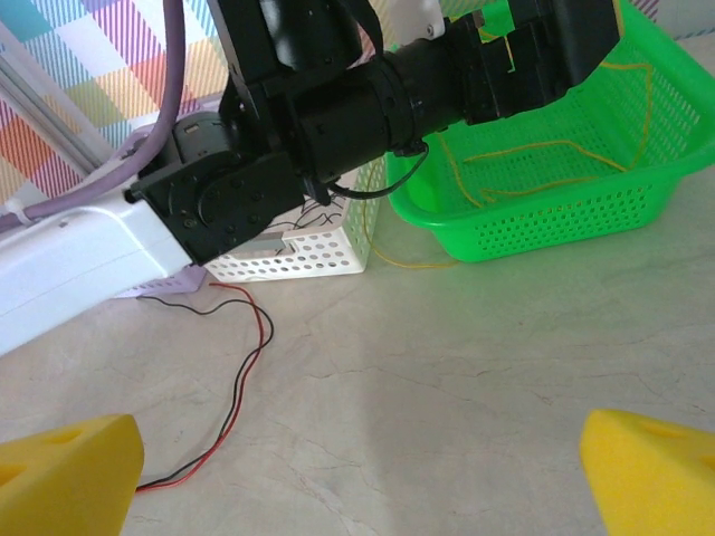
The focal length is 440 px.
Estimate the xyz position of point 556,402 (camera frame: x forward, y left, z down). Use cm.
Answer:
(32.3, -15.1, 9.8)

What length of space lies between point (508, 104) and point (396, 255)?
23.8cm

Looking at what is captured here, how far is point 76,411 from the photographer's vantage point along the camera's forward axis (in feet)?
1.62

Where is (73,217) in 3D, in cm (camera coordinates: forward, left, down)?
(22.2, 14.2, -2.7)

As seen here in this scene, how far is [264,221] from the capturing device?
9.58 inches

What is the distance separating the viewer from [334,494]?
13.28 inches

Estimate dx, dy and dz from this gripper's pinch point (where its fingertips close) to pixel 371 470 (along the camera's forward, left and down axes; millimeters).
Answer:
(246, -13, 121)

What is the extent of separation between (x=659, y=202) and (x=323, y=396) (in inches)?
12.82

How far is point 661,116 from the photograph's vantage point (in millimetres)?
386

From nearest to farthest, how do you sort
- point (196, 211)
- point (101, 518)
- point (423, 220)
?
point (101, 518) → point (196, 211) → point (423, 220)

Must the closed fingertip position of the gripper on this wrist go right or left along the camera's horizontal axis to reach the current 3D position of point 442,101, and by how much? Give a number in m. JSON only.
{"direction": "right", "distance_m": 0.053}

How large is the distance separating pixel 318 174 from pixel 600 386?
0.836 ft

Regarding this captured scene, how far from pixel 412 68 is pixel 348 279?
0.26 meters

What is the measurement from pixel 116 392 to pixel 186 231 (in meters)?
0.35

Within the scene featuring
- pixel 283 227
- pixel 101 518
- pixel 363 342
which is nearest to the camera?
pixel 101 518

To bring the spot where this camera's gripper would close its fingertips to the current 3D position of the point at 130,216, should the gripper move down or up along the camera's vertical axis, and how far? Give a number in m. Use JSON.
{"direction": "up", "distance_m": 0.062}

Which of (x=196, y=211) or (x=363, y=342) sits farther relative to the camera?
(x=363, y=342)

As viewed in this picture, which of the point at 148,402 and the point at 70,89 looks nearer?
the point at 148,402

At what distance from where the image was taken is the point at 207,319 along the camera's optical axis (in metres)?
0.52

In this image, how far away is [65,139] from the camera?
0.90 meters

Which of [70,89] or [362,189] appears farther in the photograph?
[70,89]

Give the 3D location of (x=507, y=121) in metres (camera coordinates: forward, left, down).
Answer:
(0.544, -0.194, -0.185)

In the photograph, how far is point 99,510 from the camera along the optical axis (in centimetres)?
8.1

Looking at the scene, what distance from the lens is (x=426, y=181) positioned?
1.551 feet

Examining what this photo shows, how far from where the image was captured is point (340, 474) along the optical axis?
1.133 feet

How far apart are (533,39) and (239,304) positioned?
1.301 ft

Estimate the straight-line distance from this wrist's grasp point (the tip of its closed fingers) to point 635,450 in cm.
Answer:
5.1
